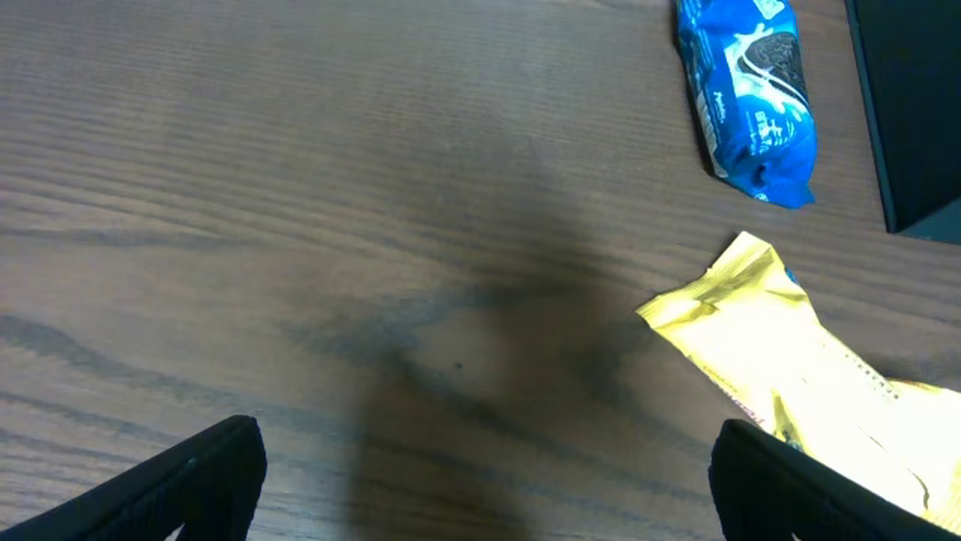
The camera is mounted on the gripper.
Could a small leftward step, from the camera's view, help line the gripper up with the blue Oreo pack? -> No
Would panning the wrist camera slightly left bring the yellow packet located at (739, 322) nearer the image centre? -> No
Which side should I shove the blue Oreo pack from, right or left, so it slides out of the frame across the more distant side edge? -> Right
If you pan a magnifier downward starting at the photo's top edge, which of the blue Oreo pack or the yellow packet located at (739, 322) does it pass over first? -> The blue Oreo pack
If the yellow packet located at (739, 322) were knocked straight sideways toward the farther of the photo's left and right edges, which edge would it head for, right or left? -> Left
If a horizontal line sweeps up the photo from its bottom edge, which would it touch first, the yellow packet located at (739, 322) or the blue Oreo pack? -> The yellow packet
